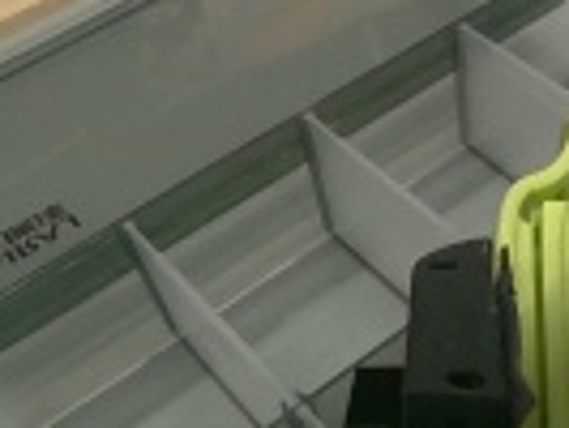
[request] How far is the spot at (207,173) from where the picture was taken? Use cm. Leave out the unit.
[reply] 21.8
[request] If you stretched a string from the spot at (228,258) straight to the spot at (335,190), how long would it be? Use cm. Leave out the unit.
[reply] 3.4
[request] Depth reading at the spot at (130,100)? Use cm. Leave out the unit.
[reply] 30.0
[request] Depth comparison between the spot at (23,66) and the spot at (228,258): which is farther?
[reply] spot at (23,66)
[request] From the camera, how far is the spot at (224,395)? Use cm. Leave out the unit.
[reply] 22.3
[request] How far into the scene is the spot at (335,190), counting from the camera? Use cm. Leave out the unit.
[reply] 23.1
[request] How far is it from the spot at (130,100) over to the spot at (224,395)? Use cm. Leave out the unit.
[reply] 11.3
